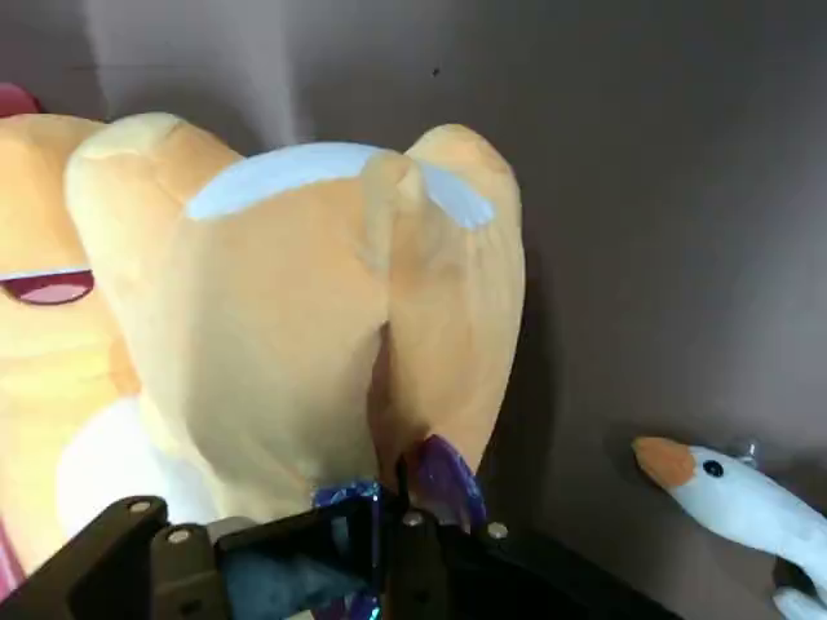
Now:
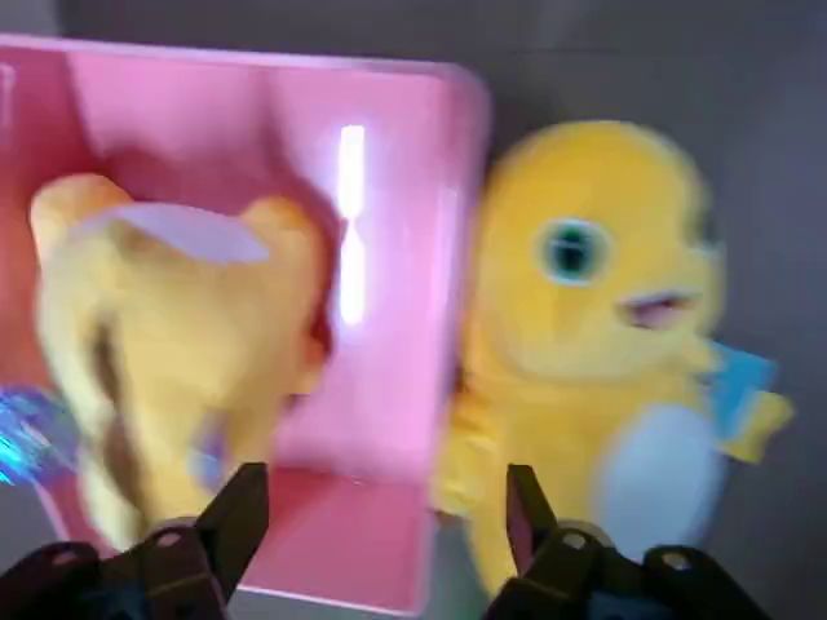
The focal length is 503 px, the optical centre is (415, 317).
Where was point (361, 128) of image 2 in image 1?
out of view
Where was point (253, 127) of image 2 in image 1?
out of view
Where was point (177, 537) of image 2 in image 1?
on the gripper
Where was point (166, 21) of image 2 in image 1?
out of view
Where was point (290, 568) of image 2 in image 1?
out of view
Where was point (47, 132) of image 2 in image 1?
out of view
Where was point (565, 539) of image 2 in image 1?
on the gripper
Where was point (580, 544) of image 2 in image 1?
on the gripper
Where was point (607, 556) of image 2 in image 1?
on the gripper
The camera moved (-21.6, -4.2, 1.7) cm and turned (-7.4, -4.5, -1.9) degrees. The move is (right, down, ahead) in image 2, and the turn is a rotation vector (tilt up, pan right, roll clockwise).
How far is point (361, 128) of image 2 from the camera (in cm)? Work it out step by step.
In image 1: out of view, so can't triangulate
Depth ≈ 26.2 cm
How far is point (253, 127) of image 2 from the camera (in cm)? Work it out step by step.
In image 1: out of view, so can't triangulate
Depth ≈ 26.9 cm
